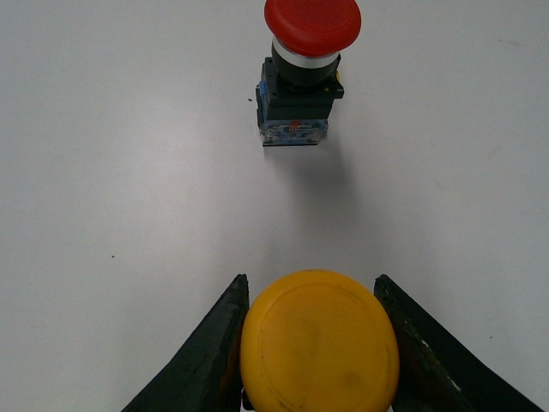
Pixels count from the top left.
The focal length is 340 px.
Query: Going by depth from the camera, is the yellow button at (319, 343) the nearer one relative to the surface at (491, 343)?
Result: Yes
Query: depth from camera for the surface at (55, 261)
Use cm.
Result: 15.6 cm
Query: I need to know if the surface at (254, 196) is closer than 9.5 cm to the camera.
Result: No
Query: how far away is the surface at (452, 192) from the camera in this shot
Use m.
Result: 0.193 m
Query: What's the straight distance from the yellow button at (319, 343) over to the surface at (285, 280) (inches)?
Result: 0.7 in
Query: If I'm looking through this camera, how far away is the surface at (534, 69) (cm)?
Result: 23.5 cm
